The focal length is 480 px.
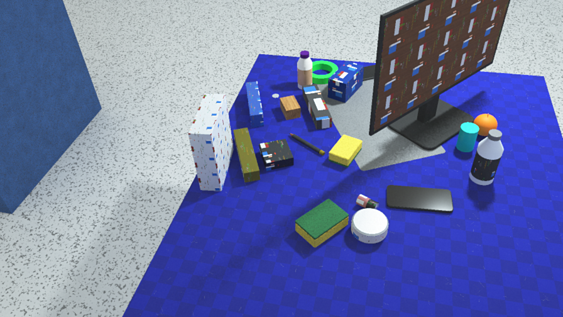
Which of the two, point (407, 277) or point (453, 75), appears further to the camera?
point (453, 75)

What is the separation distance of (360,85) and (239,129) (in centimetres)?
45.6

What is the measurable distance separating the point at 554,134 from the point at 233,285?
1002 millimetres

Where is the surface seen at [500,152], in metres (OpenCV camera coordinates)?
(0.533, -0.015, 1.173)

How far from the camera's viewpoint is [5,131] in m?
2.283

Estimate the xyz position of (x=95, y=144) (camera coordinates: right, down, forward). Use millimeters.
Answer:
(-1072, -81, 2773)

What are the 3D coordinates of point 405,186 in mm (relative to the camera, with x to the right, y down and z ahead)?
(319, 72, 1237)

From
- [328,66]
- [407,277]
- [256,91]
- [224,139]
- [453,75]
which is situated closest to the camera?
[407,277]

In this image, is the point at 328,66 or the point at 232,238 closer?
the point at 232,238

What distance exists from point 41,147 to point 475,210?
2.212 metres

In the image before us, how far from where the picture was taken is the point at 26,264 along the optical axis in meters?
2.156

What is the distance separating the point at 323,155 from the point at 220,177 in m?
0.300

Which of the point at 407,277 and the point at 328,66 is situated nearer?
the point at 407,277

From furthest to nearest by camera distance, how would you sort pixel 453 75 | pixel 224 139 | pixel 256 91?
pixel 256 91
pixel 453 75
pixel 224 139

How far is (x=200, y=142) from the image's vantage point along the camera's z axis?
3.804 feet

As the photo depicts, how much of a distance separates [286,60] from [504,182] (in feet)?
2.815

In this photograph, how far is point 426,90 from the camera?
1315 millimetres

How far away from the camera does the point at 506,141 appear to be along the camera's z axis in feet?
4.473

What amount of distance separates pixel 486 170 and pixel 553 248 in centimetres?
23.2

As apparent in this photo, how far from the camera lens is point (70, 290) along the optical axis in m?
2.044

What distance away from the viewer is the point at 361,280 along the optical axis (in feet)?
3.425

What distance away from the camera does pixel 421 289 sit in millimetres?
1022

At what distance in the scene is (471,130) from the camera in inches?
51.14
